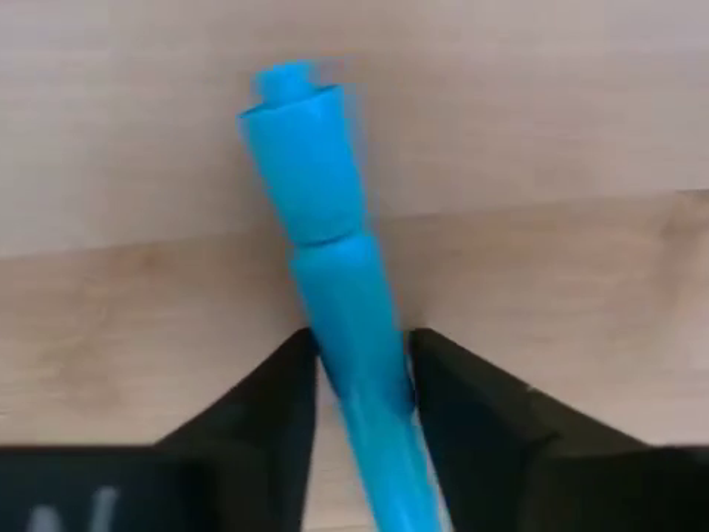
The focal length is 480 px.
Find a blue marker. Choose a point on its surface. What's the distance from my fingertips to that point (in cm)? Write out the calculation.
Where the fingertips would meet: at (369, 354), depth ≈ 11.0 cm
Blue marker: at (321, 251), depth ≈ 8.9 cm
Forward = object depth - fingertip depth = 8.9 - 11.0 = -2.1 cm
Right of the fingertips ≈ -1.1 cm
Down from the fingertips ≈ -2.2 cm
Distance = sqrt(forward^2 + right^2 + down^2) = sqrt((-2.1)^2 + (-1.1)^2 + (-2.2)^2) = 3.2 cm
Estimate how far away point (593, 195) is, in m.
0.098
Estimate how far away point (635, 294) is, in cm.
10.9
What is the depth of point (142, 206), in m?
0.098
